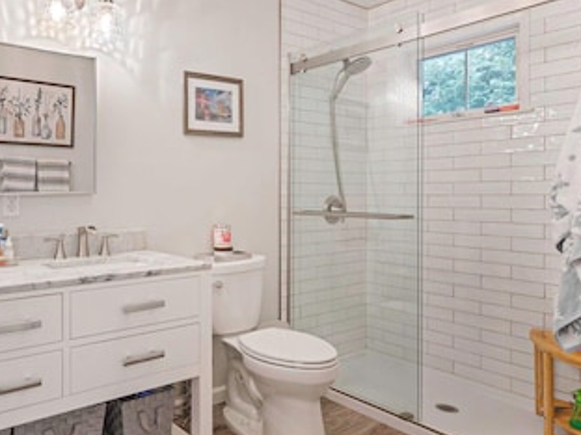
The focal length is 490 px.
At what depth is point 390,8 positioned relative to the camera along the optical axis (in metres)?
3.49

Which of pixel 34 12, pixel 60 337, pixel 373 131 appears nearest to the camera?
pixel 60 337

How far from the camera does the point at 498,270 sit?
3.09 metres

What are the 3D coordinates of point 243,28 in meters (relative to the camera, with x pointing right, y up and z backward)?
(-0.29, 1.08, -2.74)

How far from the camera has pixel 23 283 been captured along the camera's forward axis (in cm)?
140

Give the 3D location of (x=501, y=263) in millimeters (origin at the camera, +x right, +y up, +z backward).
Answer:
(1138, -249, -3078)

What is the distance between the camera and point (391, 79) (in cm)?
274

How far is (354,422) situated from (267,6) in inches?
93.5

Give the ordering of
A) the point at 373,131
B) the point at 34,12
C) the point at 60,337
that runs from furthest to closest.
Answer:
the point at 373,131 → the point at 34,12 → the point at 60,337

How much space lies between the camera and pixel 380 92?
9.18ft

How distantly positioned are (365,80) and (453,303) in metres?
1.46

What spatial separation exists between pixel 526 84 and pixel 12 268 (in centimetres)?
278

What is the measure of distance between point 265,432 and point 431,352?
1.43 m

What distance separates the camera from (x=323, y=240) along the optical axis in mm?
3067

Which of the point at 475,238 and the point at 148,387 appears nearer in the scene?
the point at 148,387

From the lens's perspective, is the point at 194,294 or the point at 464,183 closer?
the point at 194,294

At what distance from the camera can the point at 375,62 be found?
9.14 feet

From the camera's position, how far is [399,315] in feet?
9.74

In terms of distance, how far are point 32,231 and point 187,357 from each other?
847 millimetres

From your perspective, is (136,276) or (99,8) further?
(99,8)

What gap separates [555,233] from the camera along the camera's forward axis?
1.96 m

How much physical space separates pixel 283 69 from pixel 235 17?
45 cm

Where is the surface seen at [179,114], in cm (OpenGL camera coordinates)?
(-59, 54, -245)
